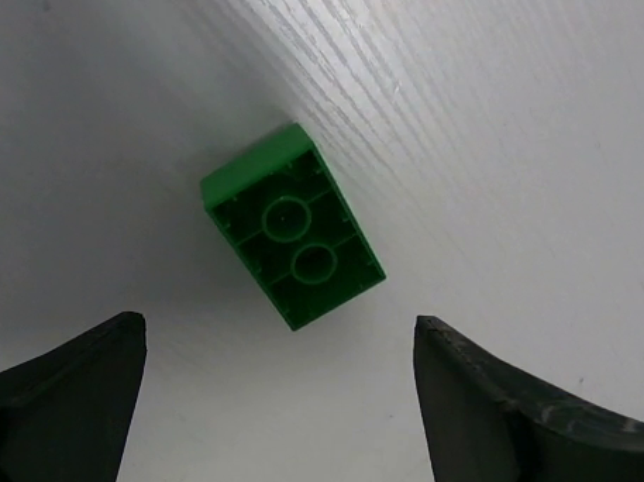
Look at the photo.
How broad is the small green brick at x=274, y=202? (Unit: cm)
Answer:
Just about 3.2cm.
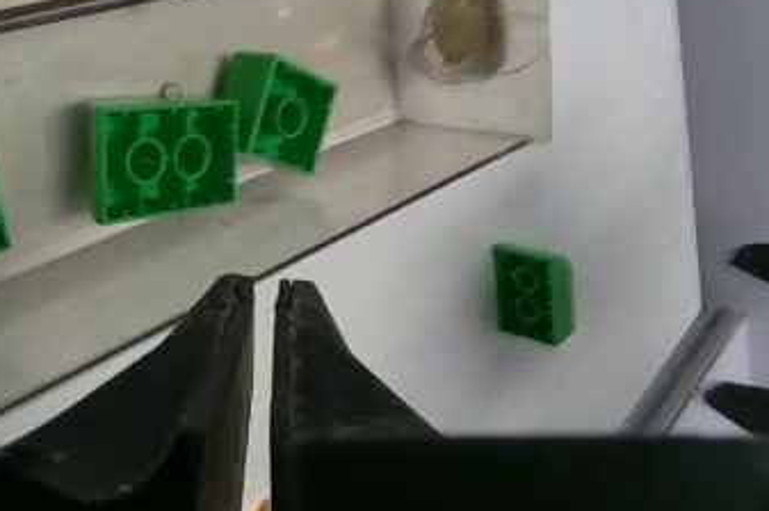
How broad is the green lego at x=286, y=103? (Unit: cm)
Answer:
Just about 3.7cm.
